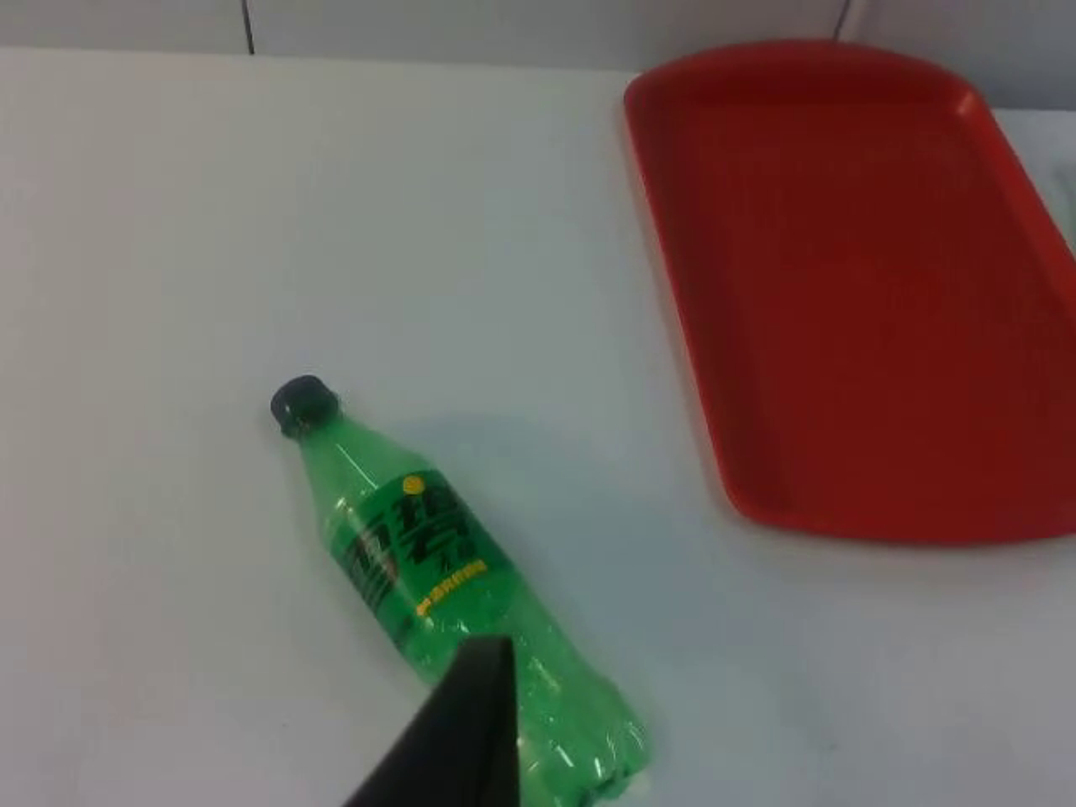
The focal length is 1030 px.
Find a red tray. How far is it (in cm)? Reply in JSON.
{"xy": [868, 261], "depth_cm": 62.3}
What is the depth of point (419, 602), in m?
0.420
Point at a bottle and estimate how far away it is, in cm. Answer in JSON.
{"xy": [416, 553], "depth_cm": 42.7}
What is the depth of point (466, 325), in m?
0.564
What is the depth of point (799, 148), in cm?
67.6
